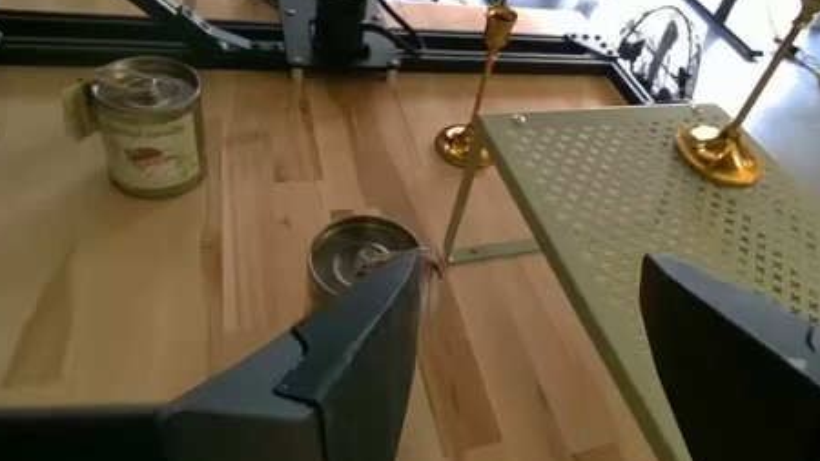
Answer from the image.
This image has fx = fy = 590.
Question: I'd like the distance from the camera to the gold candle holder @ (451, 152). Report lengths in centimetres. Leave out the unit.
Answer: 61.6

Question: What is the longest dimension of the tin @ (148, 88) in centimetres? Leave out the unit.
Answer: 11.6

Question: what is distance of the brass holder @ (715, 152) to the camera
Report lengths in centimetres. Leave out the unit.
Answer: 43.1

